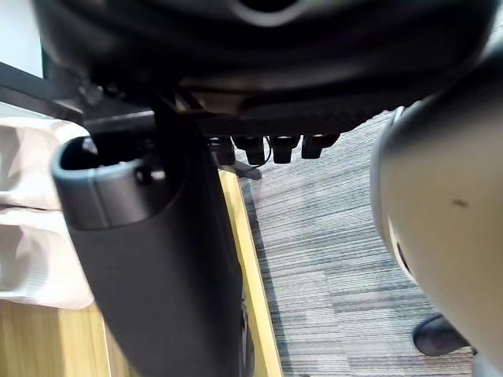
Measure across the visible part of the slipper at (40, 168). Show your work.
Physical span: about 7.6 cm
Edges: (38, 207), (44, 119)
Span in the image = sqrt((44 - 38)^2 + (207 - 119)^2) = 88 px
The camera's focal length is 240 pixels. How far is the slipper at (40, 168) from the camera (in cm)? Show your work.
Depth = focal length * physical span / span in the image = 240 * 7.6 / 88 = 20.7 cm
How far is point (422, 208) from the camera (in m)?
0.074
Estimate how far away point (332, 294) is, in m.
0.552
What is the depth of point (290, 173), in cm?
61.6
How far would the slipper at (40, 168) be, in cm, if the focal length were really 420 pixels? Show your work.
Depth = focal length * physical span / span in the image = 420 * 7.6 / 88 = 36.3 cm
